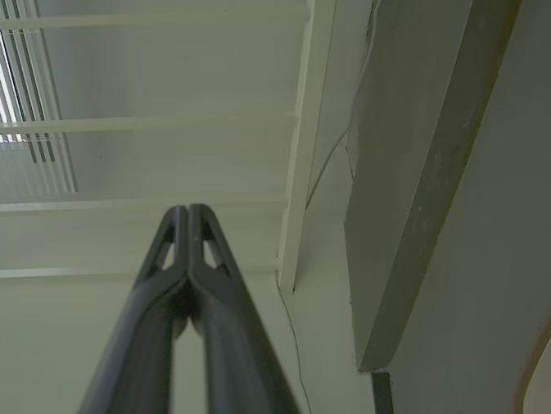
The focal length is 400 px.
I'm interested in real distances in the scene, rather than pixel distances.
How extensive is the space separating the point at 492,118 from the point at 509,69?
0.077m

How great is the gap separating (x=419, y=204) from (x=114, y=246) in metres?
0.701

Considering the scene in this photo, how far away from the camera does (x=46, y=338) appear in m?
0.917

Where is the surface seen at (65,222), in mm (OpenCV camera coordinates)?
(-545, 44, 976)

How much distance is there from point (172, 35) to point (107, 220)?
49.6cm

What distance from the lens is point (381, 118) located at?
0.911 m

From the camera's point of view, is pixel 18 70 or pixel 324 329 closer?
pixel 18 70

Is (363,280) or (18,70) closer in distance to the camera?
(18,70)

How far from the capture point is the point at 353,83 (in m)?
1.033

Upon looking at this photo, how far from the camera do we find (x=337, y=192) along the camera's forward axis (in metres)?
1.155

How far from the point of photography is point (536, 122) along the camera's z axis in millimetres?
633

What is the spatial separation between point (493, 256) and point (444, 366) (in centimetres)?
27.2

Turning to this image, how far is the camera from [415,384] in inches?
38.83

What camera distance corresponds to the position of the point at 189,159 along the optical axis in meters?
1.055

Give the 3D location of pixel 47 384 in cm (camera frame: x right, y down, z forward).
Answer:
(-54.1, 43.5, 89.5)

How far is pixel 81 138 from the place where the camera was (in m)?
0.943

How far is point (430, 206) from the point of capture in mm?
821

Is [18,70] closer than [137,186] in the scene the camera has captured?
Yes

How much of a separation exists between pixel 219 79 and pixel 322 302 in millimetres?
623

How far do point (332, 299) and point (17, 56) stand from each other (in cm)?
92.8

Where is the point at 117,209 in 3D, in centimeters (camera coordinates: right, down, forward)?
(-34.8, 0.7, 85.5)
